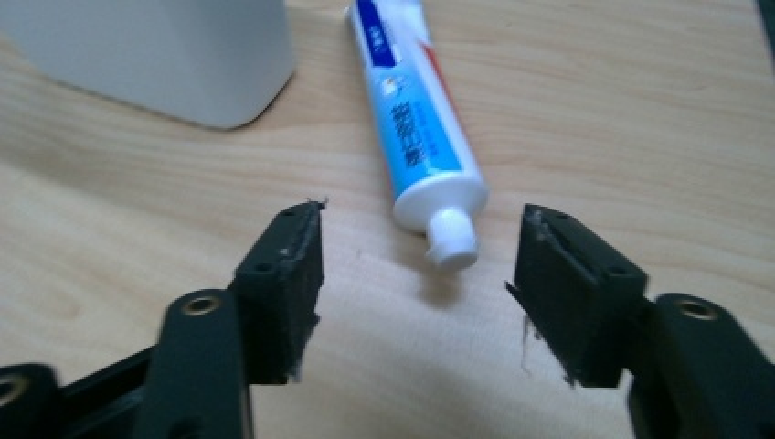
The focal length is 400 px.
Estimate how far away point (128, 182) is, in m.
0.18
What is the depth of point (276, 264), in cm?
7.4
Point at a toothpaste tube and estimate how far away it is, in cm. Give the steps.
Location: (415, 128)
Edges: (381, 140), (459, 123)
Size in the image = sqrt((459 - 381)^2 + (140 - 123)^2) = 80 px
Actual size ≈ 3.2 cm
Distance = focal length * actual size / size in the image = 400 * 3.2 / 80 = 16.0 cm
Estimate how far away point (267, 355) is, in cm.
7.5
